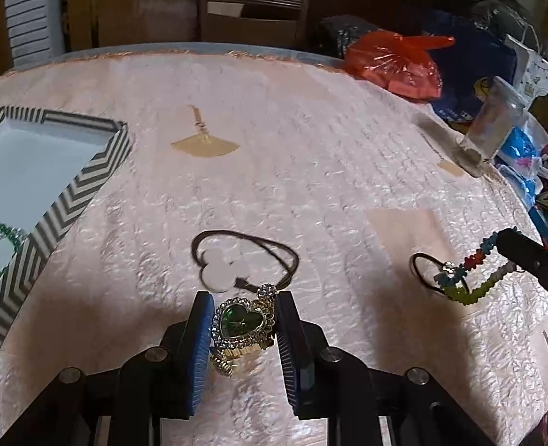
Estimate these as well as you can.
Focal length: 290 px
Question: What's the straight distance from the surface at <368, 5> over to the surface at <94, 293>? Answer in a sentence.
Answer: The actual distance between the surface at <368, 5> and the surface at <94, 293> is close to 1325 millimeters.

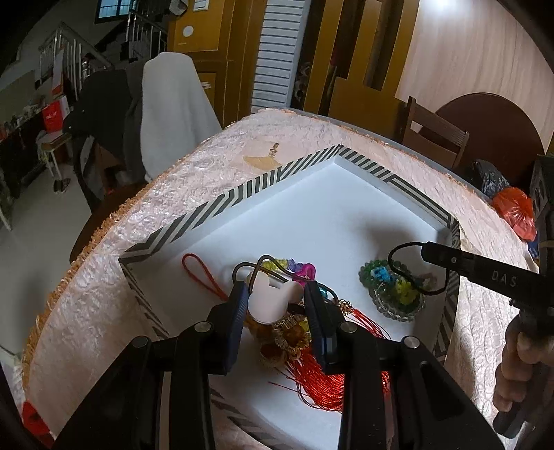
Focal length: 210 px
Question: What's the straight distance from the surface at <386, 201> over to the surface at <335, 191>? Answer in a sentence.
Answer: The actual distance between the surface at <386, 201> and the surface at <335, 191> is close to 84 millimeters.

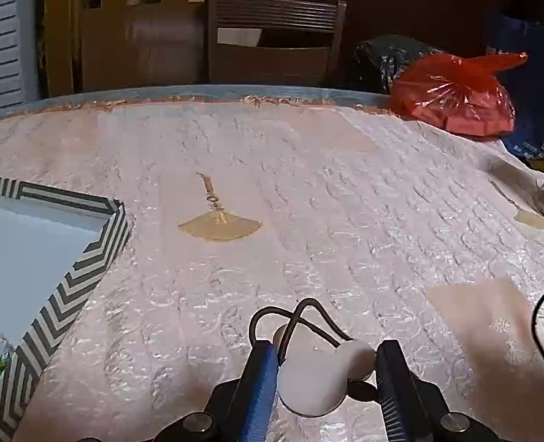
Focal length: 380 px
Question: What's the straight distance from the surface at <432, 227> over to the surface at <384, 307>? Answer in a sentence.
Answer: The actual distance between the surface at <432, 227> and the surface at <384, 307> is close to 134 millimeters.

